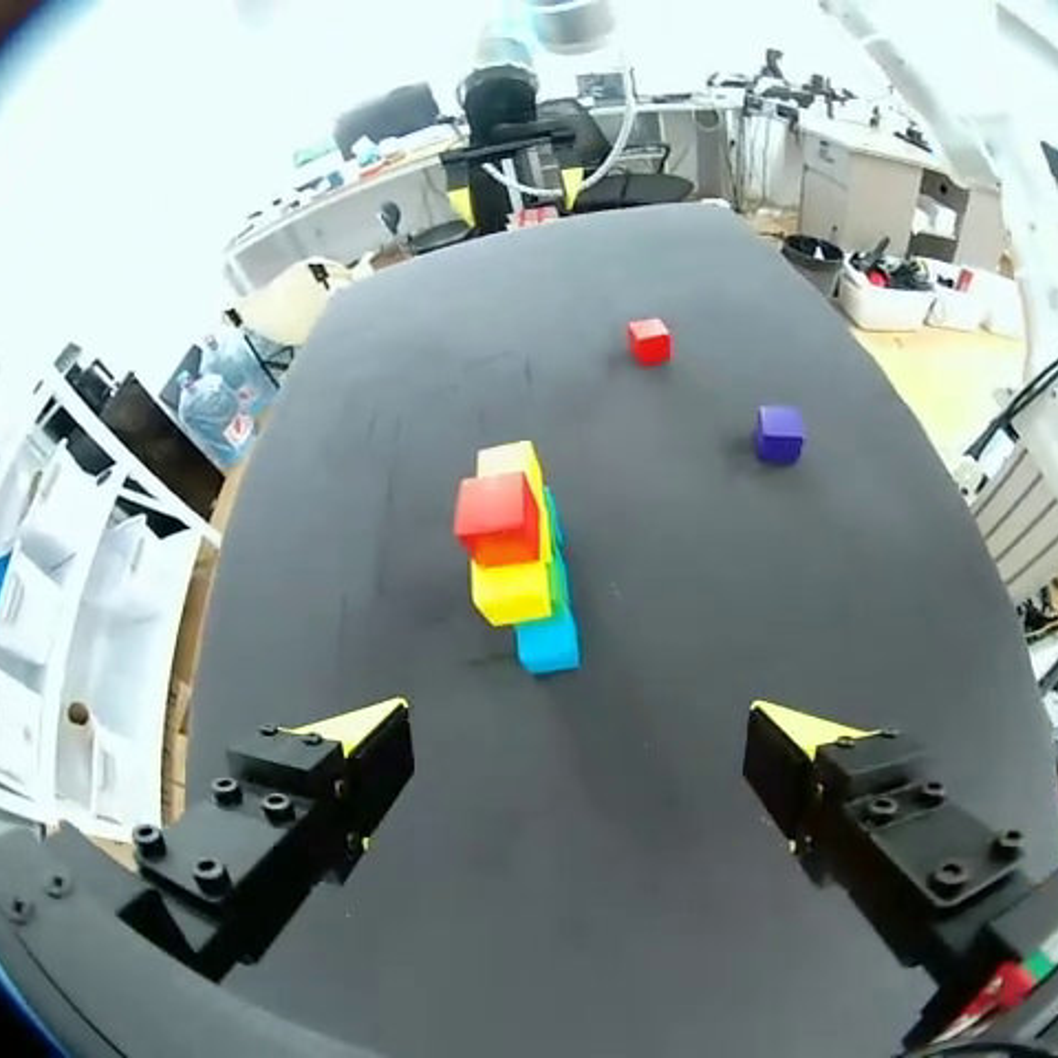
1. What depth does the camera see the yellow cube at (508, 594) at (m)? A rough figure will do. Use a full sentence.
The yellow cube at (508, 594) sits 0.20 meters from the camera.
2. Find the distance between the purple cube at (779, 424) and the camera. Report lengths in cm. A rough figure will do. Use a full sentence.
Along the camera's viewing axis, the purple cube at (779, 424) is 30 centimeters out.
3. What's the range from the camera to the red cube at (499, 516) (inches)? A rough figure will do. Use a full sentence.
The red cube at (499, 516) lies at roughly 7 inches from the camera.
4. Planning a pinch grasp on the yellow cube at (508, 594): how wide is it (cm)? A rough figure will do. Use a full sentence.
The real-world width of the yellow cube at (508, 594) is close to 3 centimeters.
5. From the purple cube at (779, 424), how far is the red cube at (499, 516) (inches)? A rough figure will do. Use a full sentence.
From the purple cube at (779, 424) to the red cube at (499, 516) it is 9 inches.
